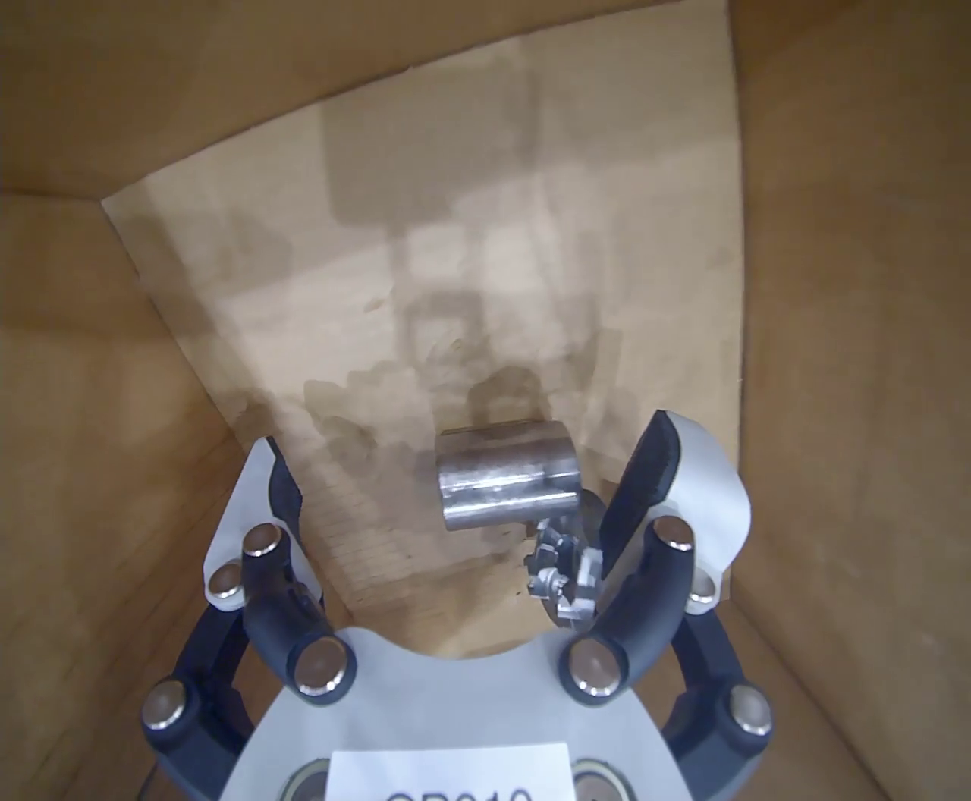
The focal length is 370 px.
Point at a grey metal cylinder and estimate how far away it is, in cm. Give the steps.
Pixel: (501, 474)
Opposite edges: (438, 481), (578, 465)
Size in the image = sqrt((578 - 438)^2 + (481 - 465)^2) = 141 px
True size: about 5.1 cm
Distance = focal length * true size / size in the image = 370 * 5.1 / 141 = 13.4 cm
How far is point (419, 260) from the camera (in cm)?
13.5
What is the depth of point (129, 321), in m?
0.12
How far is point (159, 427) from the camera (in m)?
0.12
